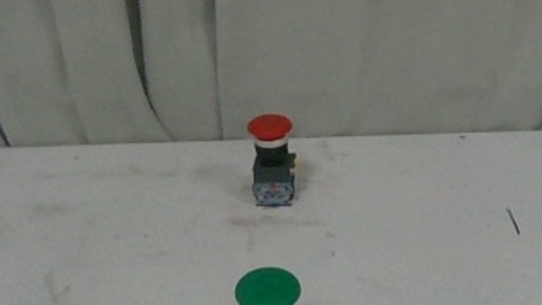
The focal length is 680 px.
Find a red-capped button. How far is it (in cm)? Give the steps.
Position in the image: (266, 126)
Edge pixels: (247, 127), (290, 127)
Size in the image = 290 - 247 = 43 px
True size ~ 3.6 cm
Distance = focal length * true size / size in the image = 680 * 3.6 / 43 = 56.9 cm
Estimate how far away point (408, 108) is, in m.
0.691
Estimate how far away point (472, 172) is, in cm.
64.8
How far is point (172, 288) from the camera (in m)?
0.516
